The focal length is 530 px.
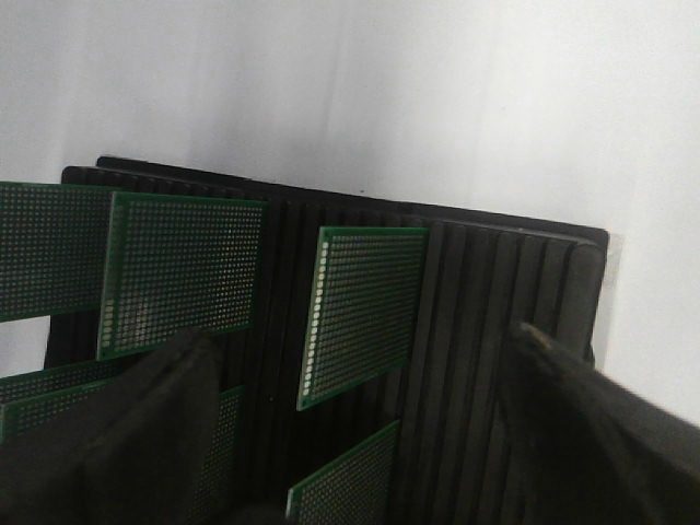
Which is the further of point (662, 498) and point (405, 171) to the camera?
point (405, 171)

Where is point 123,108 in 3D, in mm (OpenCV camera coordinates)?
(-130, -74, 307)

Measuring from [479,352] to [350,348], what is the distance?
0.213ft

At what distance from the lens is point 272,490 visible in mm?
253

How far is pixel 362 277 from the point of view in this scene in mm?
192

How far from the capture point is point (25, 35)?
0.325 metres

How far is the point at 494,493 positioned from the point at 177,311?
151 millimetres

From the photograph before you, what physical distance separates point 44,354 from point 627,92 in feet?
1.096

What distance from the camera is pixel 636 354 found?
24.1cm

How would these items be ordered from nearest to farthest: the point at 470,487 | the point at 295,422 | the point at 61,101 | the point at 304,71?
the point at 470,487
the point at 295,422
the point at 304,71
the point at 61,101

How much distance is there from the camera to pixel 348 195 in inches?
10.45

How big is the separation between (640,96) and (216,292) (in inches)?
8.21

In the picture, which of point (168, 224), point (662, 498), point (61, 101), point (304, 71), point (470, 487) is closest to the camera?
point (662, 498)

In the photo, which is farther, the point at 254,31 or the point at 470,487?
the point at 254,31

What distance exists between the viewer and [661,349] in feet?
0.782

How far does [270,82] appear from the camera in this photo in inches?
11.32

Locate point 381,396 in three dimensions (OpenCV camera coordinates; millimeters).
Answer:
(13, 70, 238)

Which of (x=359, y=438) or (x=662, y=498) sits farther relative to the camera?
(x=359, y=438)

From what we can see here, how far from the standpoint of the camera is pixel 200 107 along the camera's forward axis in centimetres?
29.6

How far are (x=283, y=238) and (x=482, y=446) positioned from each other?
0.125 metres

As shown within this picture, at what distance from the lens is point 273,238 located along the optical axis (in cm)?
24.8

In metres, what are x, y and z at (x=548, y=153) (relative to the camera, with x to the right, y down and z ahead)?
(0.093, -0.040, 0.253)

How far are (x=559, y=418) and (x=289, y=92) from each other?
0.232m
